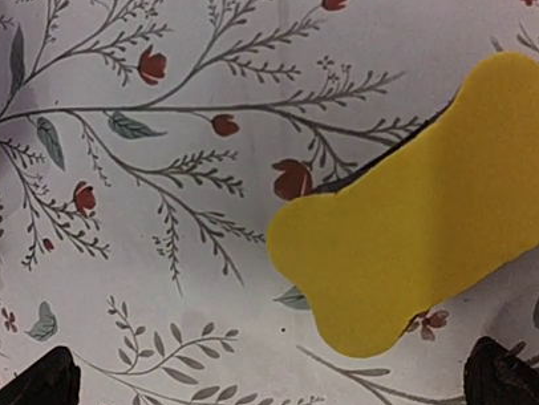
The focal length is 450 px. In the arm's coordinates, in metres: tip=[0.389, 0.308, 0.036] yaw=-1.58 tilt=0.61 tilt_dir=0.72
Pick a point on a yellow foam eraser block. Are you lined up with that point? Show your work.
Yellow foam eraser block: at (501, 177)
Going straight down, the gripper lands at: (309, 335)
Gap right in the picture ≈ 0.047 m
Gap up in the picture ≈ 0.044 m
Picture right, in the arm's axes = (cos(yaw), sin(yaw)) = (cos(-1.58), sin(-1.58)) = (-0.009, -1.000)
Picture up, in the arm's axes = (-sin(yaw), cos(yaw)) = (1.000, -0.009)
Move = gap right * picture right + gap up * picture up = 0.047 * (-0.009, -1.000) + 0.044 * (1.000, -0.009) = (0.044, -0.047) m
Target = tip + move = (0.389, 0.308) + (0.044, -0.047) = (0.433, 0.261) m
Length of the move = sqrt(0.044^2 + (-0.047)^2) = 0.064 m
Lined up (within 0.02 m)? 0.064 >= 0.02, so no
